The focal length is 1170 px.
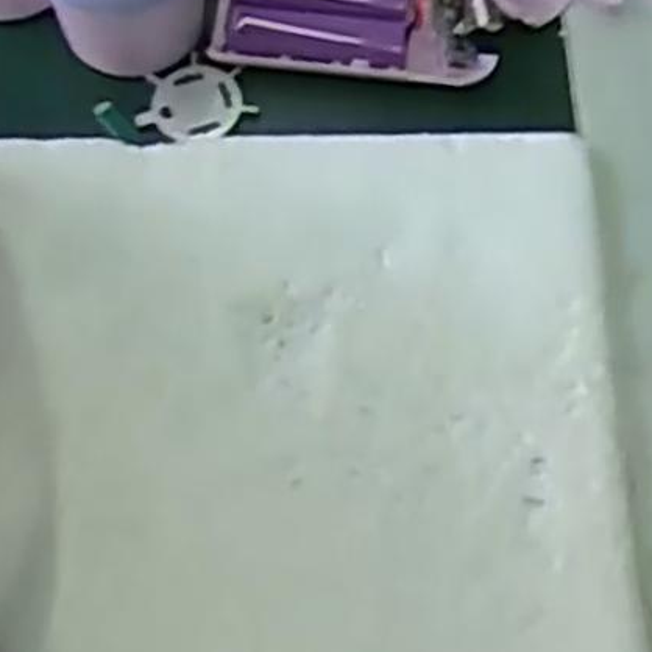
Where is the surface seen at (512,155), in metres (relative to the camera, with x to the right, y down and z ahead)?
(0.066, -0.061, 0.411)

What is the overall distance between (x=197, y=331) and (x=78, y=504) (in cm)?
6.6

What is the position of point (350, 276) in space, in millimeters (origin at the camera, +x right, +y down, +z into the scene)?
(8, -17, 392)

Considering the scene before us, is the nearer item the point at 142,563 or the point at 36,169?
the point at 142,563

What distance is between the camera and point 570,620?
1.208ft

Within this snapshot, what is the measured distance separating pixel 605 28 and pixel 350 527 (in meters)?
0.212

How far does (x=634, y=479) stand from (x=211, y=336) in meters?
0.147

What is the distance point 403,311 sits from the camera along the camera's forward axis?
38.8 centimetres

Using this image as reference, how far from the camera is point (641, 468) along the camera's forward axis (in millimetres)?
396

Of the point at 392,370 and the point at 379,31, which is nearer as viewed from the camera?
the point at 392,370

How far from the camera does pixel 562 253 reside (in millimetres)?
396

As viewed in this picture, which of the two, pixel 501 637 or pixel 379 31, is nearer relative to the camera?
pixel 501 637

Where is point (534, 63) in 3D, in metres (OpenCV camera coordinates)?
(0.078, -0.099, 0.432)

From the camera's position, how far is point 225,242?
15.61 inches

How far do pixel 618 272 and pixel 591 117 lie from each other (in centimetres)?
5.9

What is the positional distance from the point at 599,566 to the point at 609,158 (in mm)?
138

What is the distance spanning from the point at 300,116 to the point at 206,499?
141 millimetres

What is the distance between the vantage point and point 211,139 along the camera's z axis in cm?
41.5

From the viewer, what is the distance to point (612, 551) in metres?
0.376

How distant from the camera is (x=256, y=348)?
387 millimetres

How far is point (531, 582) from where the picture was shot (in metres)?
0.369
